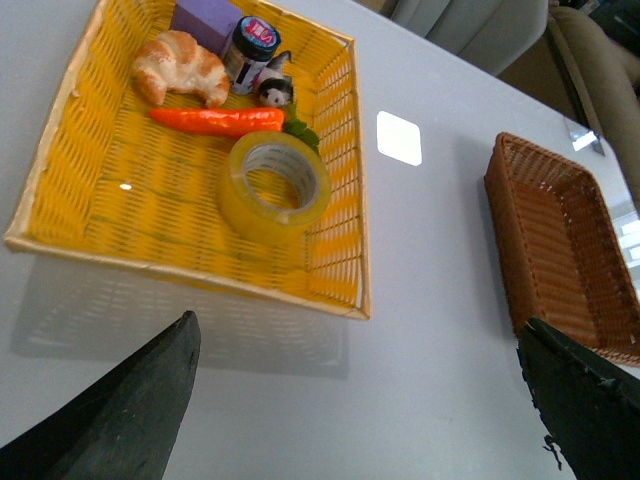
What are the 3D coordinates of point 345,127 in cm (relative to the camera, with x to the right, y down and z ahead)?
(3.1, -14.1, 47.5)

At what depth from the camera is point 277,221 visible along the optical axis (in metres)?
0.367

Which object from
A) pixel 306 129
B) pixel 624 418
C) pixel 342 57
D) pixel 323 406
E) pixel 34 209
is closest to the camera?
pixel 624 418

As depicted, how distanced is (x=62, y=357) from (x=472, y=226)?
1.726ft

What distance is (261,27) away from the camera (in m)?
0.419

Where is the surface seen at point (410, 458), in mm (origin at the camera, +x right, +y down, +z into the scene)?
(91, 212, 395)

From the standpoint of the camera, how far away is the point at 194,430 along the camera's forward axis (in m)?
0.319

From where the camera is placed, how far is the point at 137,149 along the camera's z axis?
0.382 m

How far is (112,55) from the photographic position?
0.379 meters

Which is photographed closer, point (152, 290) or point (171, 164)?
point (152, 290)

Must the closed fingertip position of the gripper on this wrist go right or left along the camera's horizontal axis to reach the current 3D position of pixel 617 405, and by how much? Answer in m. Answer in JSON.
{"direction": "right", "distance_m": 0.044}

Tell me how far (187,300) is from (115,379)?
0.970 ft

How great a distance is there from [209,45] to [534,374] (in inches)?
17.74

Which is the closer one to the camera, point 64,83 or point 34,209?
point 34,209

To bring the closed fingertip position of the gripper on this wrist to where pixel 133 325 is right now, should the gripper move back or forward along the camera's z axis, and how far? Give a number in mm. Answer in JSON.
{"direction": "forward", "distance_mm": 226}

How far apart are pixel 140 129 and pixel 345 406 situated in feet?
1.111

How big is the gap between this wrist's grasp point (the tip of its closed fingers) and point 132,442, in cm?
5.4

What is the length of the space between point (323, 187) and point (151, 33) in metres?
0.270

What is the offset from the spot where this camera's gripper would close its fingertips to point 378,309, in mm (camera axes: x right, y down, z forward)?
(58, 51, 350)

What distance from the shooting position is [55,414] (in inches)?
2.59

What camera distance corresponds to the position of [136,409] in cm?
7.1

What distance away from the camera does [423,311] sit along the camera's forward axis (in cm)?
48.3

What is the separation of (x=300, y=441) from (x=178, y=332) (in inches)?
12.14

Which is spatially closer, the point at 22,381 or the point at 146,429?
the point at 146,429

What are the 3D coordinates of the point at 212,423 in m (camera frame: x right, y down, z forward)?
(-0.088, 0.147, 0.327)

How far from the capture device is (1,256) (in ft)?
1.003

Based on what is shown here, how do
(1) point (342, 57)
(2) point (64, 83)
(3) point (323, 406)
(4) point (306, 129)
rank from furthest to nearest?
1. (1) point (342, 57)
2. (4) point (306, 129)
3. (3) point (323, 406)
4. (2) point (64, 83)
